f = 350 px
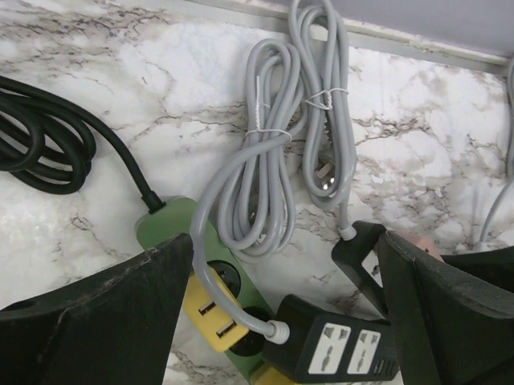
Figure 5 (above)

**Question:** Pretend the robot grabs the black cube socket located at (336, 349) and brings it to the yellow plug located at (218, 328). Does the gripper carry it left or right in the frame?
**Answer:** Left

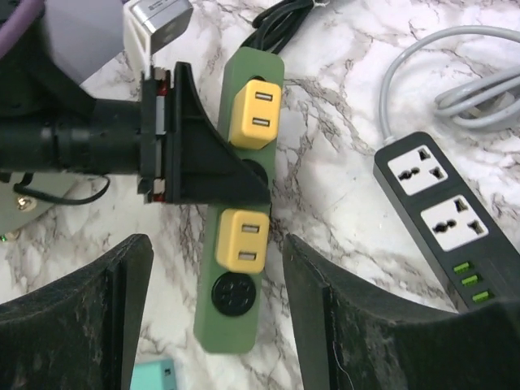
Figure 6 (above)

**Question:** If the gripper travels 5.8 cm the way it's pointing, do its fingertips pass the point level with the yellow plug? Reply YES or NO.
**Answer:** NO

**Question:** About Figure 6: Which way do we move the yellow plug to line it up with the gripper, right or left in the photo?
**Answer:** Left

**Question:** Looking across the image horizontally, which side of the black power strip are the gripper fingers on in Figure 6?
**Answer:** Left

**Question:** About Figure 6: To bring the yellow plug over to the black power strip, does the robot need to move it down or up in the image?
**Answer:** Down

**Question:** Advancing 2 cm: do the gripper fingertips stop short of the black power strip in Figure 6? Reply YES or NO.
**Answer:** YES

